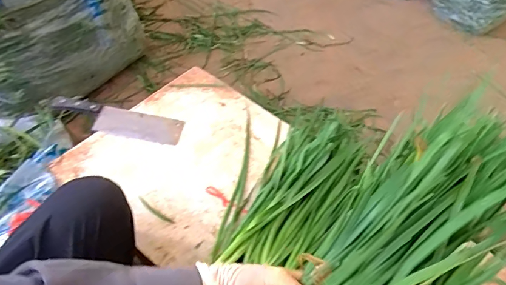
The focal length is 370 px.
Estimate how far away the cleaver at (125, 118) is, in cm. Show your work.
Edge pixels: (50, 106), (180, 134)
Actual size ≈ 27.0 cm
Apparent size = √((180 − 50)² + (134 − 106)²) = 133 px
Distance from the camera = focal length × actual size ÷ apparent size = 370 × 27.0 ÷ 133 = 75.1 cm
